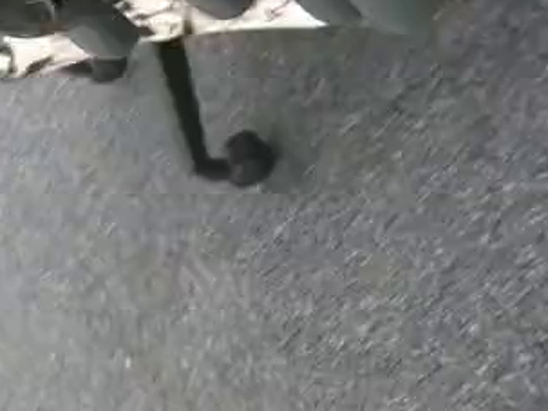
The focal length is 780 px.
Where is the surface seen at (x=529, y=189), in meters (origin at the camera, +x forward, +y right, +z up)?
(0.596, 0.192, 0.011)

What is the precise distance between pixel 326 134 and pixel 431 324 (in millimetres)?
214

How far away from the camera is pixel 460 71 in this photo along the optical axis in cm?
65.0

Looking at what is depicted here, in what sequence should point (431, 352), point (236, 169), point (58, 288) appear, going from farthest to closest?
point (58, 288) > point (236, 169) > point (431, 352)

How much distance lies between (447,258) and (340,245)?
4.70 inches

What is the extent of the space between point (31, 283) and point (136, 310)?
0.303 meters

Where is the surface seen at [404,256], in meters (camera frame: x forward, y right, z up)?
(0.678, 0.112, -0.045)

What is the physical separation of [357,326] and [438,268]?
4.07 inches

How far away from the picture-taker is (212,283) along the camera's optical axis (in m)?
0.872

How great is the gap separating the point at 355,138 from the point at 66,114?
580 millimetres

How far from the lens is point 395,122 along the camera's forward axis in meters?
0.696

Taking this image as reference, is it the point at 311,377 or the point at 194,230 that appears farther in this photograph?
the point at 194,230

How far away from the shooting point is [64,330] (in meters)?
1.114

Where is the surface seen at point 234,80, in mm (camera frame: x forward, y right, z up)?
(866, -45, 136)

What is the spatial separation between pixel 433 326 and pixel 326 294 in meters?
0.125

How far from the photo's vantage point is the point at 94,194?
1076 mm

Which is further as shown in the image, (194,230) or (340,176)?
(194,230)

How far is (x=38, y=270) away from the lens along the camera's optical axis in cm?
118.6

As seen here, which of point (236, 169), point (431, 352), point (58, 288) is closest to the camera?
point (431, 352)

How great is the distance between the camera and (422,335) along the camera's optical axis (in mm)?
656

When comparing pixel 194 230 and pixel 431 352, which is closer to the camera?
pixel 431 352

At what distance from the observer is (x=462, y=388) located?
62.4 cm

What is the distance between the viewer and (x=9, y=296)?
49.64 inches
